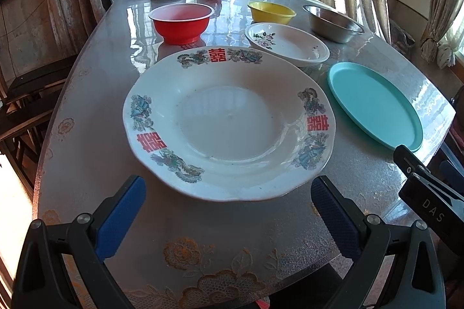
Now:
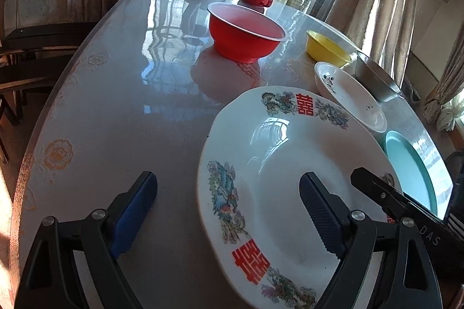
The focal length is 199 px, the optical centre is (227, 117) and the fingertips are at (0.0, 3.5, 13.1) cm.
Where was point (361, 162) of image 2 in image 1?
[280, 85]
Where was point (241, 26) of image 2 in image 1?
[175, 19]
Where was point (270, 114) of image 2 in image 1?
[185, 67]
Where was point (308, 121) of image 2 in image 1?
[221, 65]
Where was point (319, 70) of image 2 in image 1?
[250, 30]
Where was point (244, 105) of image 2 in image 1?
[163, 66]
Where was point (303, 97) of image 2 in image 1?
[216, 50]
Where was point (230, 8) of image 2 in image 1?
[168, 8]
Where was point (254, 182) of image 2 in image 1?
[172, 109]
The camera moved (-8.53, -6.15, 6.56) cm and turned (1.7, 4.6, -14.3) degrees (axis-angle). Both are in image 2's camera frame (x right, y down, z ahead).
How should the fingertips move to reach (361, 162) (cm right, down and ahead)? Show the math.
In image 1: (280, 85)
Lens distortion: too large to triangulate
Estimated depth ≈ 16.5 cm
Right of the camera ≈ 13.7 cm
Down from the camera ≈ 4.7 cm
From the fingertips = (right, down, depth) - fingertips = (13.7, 4.7, 16.5) - (0.0, 3.5, 13.1) = (13.7, 1.2, 3.4) cm
Between the fingers? no
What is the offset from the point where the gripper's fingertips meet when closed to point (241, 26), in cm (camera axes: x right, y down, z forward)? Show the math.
In image 1: (175, 19)
Lens distortion: too large to triangulate
Estimated depth ≈ 28.3 cm
Right of the camera ≈ 2.2 cm
Down from the camera ≈ -13.9 cm
From the fingertips = (right, down, depth) - fingertips = (2.2, -13.9, 28.3) - (0.0, 3.5, 13.1) = (2.2, -17.4, 15.2) cm
Between the fingers? no
